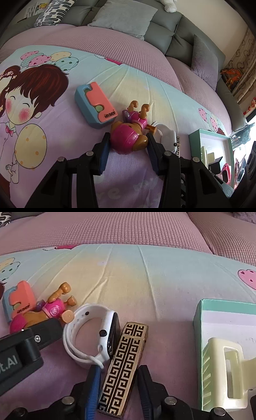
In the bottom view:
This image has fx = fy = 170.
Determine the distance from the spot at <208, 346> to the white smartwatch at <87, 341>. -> 103 millimeters or so.
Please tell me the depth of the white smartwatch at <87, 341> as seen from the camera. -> Depth: 146 millimeters.
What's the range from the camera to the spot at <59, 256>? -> About 250 millimeters from the camera.
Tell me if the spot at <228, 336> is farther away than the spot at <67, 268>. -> nope
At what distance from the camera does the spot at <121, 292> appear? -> It's roughly 183 millimeters from the lens.
